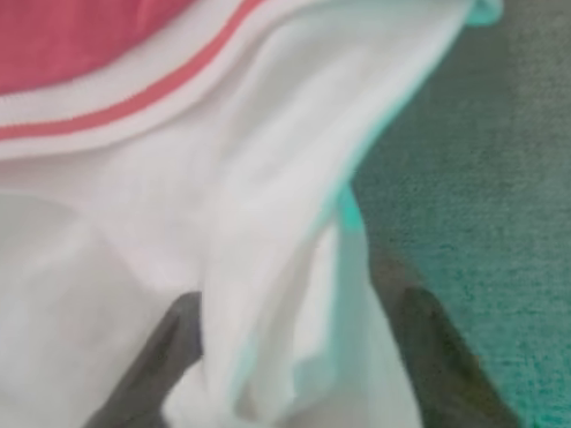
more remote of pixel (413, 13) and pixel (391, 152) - pixel (391, 152)
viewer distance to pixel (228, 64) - 100 mm
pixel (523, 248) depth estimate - 99 mm
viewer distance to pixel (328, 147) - 82 mm
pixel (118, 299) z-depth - 104 mm
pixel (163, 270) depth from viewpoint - 106 mm
